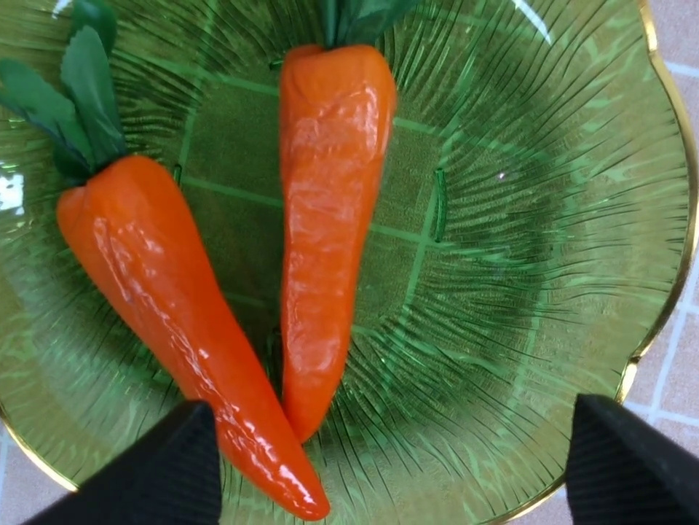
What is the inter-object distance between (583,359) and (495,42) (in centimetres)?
11.7

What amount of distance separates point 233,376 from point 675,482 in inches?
6.74

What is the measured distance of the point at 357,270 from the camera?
0.237 m

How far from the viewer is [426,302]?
25.9 centimetres

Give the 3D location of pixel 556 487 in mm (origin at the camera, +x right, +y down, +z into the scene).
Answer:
(71, 77, 225)

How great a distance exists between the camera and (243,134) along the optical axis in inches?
10.14

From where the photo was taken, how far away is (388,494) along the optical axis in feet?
0.805

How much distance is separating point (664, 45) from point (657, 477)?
0.201 metres

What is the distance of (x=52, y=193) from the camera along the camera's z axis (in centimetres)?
24.9

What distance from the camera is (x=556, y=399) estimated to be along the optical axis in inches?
9.22

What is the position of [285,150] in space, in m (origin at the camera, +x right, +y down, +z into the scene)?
(-0.021, -0.038, 0.224)

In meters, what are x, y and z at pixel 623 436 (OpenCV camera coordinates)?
(0.040, 0.025, 0.094)

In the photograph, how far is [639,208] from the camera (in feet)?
0.729

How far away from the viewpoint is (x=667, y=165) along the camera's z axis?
0.697 ft

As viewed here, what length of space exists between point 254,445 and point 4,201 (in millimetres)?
125

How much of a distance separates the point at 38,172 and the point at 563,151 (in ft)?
0.622

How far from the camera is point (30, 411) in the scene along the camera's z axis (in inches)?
9.60

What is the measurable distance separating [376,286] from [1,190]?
5.53 inches
